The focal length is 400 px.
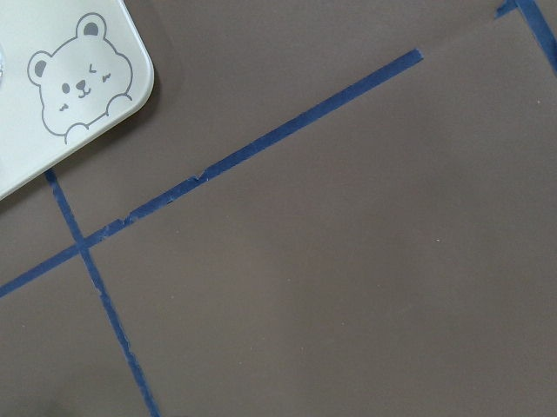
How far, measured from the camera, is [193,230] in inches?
13.31

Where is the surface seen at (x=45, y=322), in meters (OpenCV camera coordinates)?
(-0.223, 0.110, 0.383)

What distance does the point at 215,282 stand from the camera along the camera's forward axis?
33.5 cm

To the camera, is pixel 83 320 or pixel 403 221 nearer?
pixel 403 221

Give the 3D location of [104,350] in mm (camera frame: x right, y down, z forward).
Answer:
(-160, 131, 366)

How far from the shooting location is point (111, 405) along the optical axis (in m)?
0.366

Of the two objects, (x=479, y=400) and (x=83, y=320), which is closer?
(x=479, y=400)

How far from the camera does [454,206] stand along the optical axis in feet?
0.932

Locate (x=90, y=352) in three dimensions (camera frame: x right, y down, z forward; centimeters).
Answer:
(-17.5, 13.4, 37.0)

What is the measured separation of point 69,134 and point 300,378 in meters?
0.293

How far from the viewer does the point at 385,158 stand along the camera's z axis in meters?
0.295

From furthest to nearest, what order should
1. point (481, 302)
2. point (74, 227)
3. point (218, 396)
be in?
1. point (74, 227)
2. point (218, 396)
3. point (481, 302)

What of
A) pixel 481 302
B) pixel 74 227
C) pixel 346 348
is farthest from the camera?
pixel 74 227

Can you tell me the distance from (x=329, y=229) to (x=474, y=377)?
14.6cm

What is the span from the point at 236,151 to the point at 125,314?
0.582 feet

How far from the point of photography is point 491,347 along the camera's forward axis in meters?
0.281

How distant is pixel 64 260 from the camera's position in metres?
0.374

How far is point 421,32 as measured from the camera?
28.5 cm

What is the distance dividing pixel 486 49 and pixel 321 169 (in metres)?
0.140

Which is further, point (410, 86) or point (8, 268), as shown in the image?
point (8, 268)

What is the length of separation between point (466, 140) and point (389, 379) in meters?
0.183

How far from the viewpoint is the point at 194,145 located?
335 mm

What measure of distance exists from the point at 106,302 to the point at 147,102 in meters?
0.182
